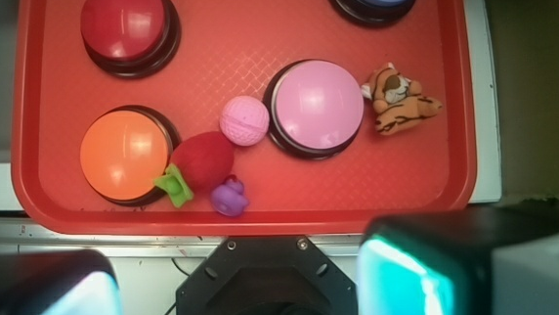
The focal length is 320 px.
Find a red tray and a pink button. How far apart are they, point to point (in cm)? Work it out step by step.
Red tray: pixel (236, 20), depth ~ 29.6 cm
Pink button: pixel (318, 106), depth ~ 25.5 cm
Gap in the image plane ~ 10.7 cm
Depth gap = 29.6 - 25.5 = 4.1 cm
Total distance = sqrt(gap in the image plane**2 + depth gap**2) = sqrt(10.7**2 + 4.1**2) = 11.5 cm
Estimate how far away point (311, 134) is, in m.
0.26
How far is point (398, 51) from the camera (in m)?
0.30
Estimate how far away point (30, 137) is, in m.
0.28
